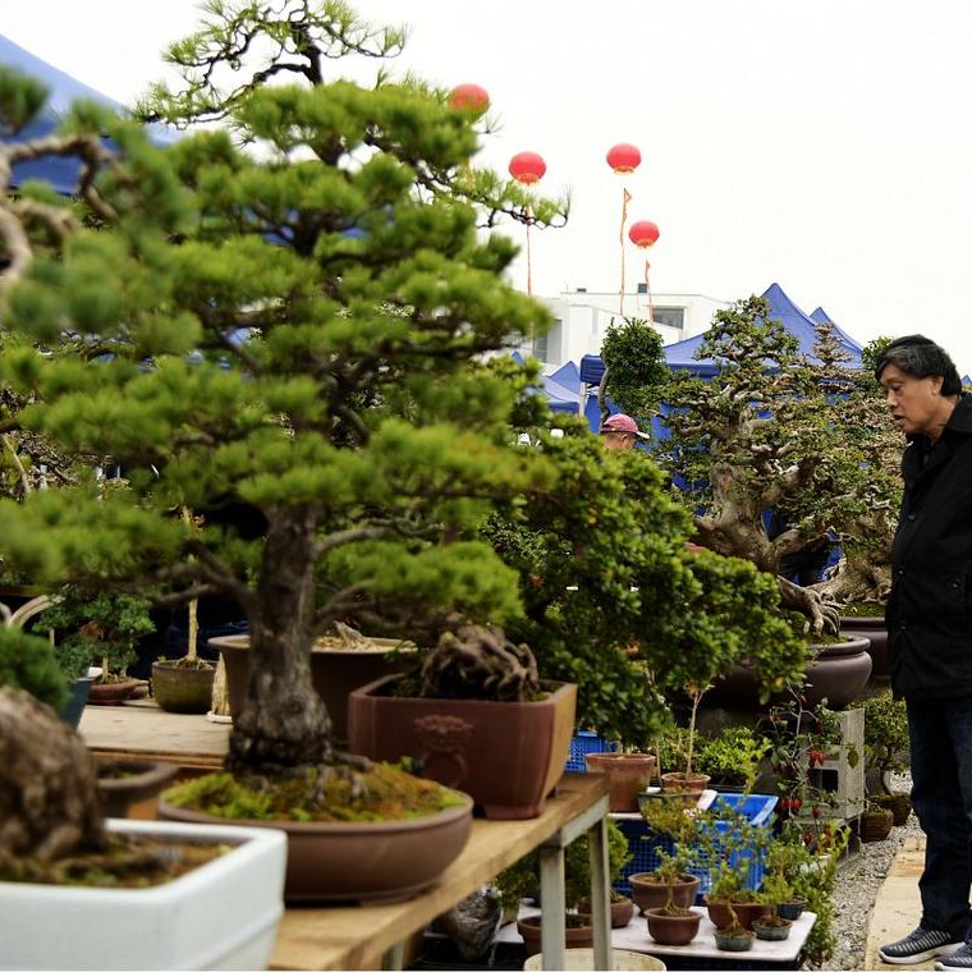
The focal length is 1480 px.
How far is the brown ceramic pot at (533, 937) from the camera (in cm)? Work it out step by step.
Endpoints: (517, 932), (590, 923)
True span ≈ 19.4 cm
Span in the image = √((590 - 517)² + (932 - 923)²) = 74 px
Depth = focal length · true span / span in the image = 1480 · 19.4 / 74 = 388.0 cm
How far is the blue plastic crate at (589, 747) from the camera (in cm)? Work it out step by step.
Endpoints: (569, 749), (616, 749)
True span ≈ 16.5 cm
Span in the image = 616 - 569 = 47 px
Depth = focal length · true span / span in the image = 1480 · 16.5 / 47 = 519.6 cm
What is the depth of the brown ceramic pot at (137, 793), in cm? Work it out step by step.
Endpoints: (97, 772), (178, 772)
True span ≈ 9.8 cm
Span in the image = 178 - 97 = 81 px
Depth = focal length · true span / span in the image = 1480 · 9.8 / 81 = 179.1 cm
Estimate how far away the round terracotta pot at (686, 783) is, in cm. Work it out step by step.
Endpoints: (661, 781), (709, 784)
True span ≈ 15.5 cm
Span in the image = √((709 - 661)² + (784 - 781)²) = 48 px
Depth = focal length · true span / span in the image = 1480 · 15.5 / 48 = 477.9 cm
